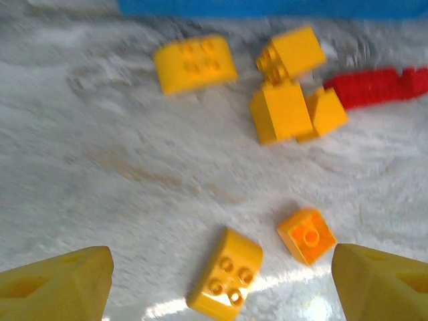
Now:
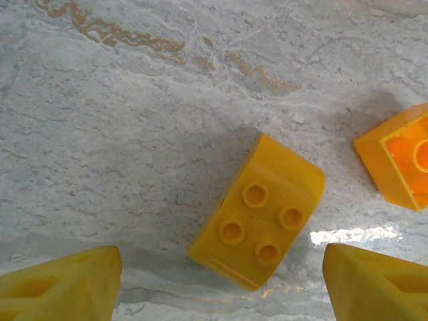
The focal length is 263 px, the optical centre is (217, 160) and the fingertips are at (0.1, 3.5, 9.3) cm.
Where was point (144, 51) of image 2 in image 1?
[158, 184]
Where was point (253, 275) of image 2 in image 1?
[227, 313]
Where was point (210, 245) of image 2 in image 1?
[201, 298]
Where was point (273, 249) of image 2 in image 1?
[238, 297]
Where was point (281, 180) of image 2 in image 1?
[240, 256]
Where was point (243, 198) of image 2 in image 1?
[220, 268]
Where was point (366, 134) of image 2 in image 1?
[282, 224]
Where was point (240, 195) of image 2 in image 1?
[219, 267]
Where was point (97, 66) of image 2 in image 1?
[129, 194]
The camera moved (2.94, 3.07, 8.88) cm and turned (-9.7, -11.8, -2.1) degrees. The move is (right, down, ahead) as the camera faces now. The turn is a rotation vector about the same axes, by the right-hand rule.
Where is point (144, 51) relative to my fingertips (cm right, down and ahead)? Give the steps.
Match in image 1: (158, 184)
Lens distortion: small
Without the rotation = (158, 184) rotated by (9.7, 11.8, 2.1) degrees = (213, 138)
Parallax in y = 138 − 51 = 87 px
Pixels from centre = 138 − 160 = -22 px
Depth = (focal length × move down − pixels from centre × move ahead) ÷ parallax = (263 × 3.07 − (-22) × 8.88) ÷ 87 = (807.41 − (-195.36)) ÷ 87 = 1002.77 ÷ 87 = 11.5 cm
Right of the camera = (x − centre x) × depth ÷ focal length = (144 − 217) × 11.5 ÷ 263 = -3.2 cm
Down from the camera = (y − centre y) × depth ÷ focal length = (51 − 160) × 11.5 ÷ 263 = -4.8 cm
Offset = (right, down, depth) − fingertips = (-3.2, -4.8, 11.5) − (0.1, 3.5, 9.3) = (-3.3, -8.3, 2.2) cm
If I closed now, would that point be between the fingertips? no
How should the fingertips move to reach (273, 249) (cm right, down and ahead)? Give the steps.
Match in image 1: (238, 297)
Lens distortion: small
Without the rotation = (238, 297) rotated by (9.7, 11.8, 2.1) degrees = (287, 250)
Parallax in x = 287 − 273 = 14 px
Pixels from centre = 287 − 217 = 70 px
Depth = (focal length × move right − pixels from centre × move ahead) ÷ parallax = (263 × 2.94 − 70 × 8.88) ÷ 14 = (773.22 − 621.6) ÷ 14 = 151.62 ÷ 14 = 10.8 cm
Right of the camera = (x − centre x) × depth ÷ focal length = (273 − 217) × 10.8 ÷ 263 = 2.3 cm
Down from the camera = (y − centre y) × depth ÷ focal length = (249 − 160) × 10.8 ÷ 263 = 3.7 cm
Offset = (right, down, depth) − fingertips = (2.3, 3.7, 10.8) − (0.1, 3.5, 9.3) = (2.2, 0.2, 1.5) cm
If I closed now, would that point be between the fingertips? maybe
